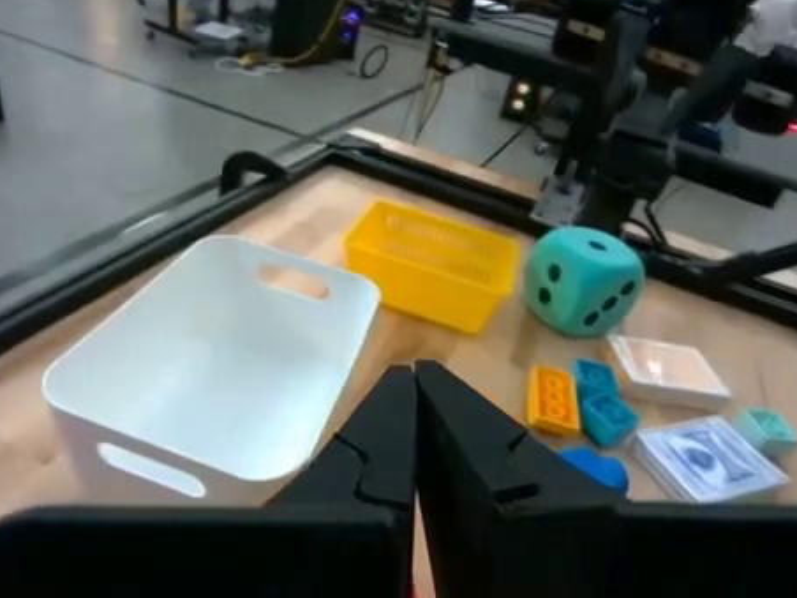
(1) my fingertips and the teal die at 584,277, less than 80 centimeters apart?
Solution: yes
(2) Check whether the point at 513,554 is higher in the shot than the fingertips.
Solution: no
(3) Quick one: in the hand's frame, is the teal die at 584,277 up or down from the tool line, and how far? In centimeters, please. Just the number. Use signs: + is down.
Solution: 11.2
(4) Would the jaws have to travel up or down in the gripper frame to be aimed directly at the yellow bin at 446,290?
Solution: down
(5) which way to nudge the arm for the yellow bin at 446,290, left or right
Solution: right
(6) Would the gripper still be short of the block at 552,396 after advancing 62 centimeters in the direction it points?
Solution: no
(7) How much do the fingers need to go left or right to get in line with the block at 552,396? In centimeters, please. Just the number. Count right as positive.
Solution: 13.9
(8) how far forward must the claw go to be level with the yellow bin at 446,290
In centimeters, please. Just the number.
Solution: 37.0
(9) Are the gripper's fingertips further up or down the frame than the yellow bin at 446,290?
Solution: down
